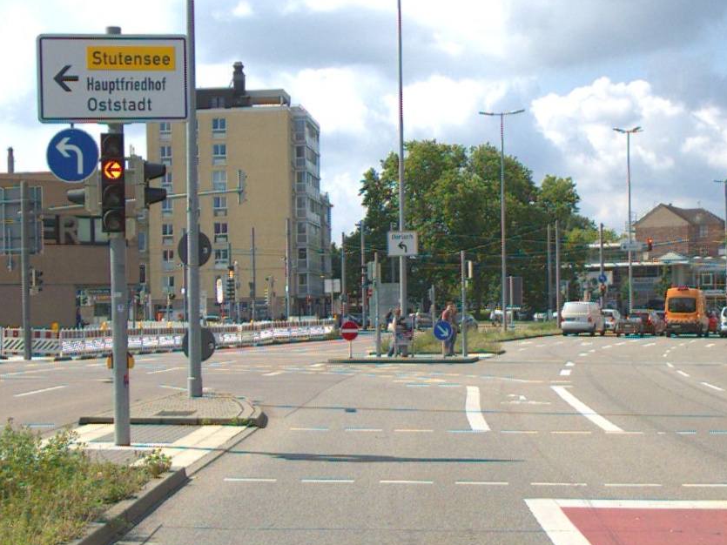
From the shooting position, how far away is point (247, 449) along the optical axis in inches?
626

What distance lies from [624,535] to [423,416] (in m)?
11.5

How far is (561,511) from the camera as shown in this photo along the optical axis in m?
10.9

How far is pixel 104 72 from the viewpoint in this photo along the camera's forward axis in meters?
16.1

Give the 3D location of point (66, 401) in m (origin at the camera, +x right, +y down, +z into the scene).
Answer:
(-5.22, 2.17, 24.70)

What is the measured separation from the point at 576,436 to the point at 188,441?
4966 mm

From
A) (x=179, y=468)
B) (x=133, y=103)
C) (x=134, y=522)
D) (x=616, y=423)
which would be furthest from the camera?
(x=616, y=423)

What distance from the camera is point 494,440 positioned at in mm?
17270

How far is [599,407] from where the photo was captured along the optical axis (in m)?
23.7

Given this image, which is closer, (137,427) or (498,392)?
(137,427)

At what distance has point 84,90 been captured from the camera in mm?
16077

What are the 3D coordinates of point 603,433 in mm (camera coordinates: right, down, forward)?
(3166, 2020, 18454)

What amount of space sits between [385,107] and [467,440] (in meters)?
27.9

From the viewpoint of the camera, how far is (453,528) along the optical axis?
403 inches

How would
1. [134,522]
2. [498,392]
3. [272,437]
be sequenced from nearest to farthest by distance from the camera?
[134,522], [272,437], [498,392]

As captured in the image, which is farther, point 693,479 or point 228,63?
point 228,63

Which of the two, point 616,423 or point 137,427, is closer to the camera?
point 137,427

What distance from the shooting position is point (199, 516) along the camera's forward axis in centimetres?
1051

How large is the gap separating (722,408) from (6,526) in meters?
16.8

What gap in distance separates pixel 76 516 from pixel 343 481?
4.05m

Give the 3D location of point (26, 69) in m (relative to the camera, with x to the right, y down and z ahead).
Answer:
(-3.82, -2.20, 16.05)

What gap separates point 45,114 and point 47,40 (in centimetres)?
80

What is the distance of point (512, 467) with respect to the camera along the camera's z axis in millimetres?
14192
